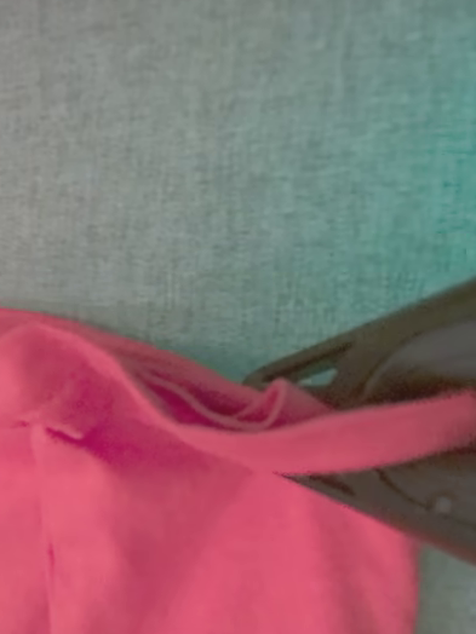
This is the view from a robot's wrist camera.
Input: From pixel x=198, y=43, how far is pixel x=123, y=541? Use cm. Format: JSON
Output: {"value_cm": 10.2}
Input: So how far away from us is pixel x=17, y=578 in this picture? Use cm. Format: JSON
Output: {"value_cm": 12.4}
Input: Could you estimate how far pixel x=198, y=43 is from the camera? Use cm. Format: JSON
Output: {"value_cm": 13.4}
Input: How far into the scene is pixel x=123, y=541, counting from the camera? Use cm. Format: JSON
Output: {"value_cm": 10.7}
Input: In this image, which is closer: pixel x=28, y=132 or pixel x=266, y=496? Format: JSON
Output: {"value": "pixel x=266, y=496"}
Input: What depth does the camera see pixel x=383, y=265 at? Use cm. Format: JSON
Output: {"value_cm": 11.5}
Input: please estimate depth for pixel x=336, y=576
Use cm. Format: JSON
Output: {"value_cm": 10.2}
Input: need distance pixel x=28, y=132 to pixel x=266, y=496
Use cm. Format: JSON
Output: {"value_cm": 10.2}
